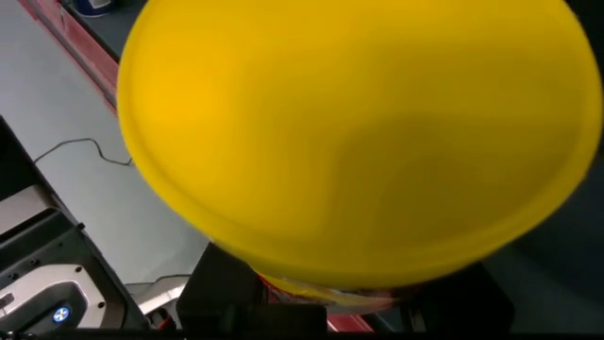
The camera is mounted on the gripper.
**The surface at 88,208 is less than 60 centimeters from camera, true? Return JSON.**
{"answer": false}

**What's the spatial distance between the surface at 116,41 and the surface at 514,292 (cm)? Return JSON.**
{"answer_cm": 52.9}

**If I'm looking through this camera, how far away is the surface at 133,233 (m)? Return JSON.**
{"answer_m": 1.251}

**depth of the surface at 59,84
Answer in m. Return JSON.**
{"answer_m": 1.554}

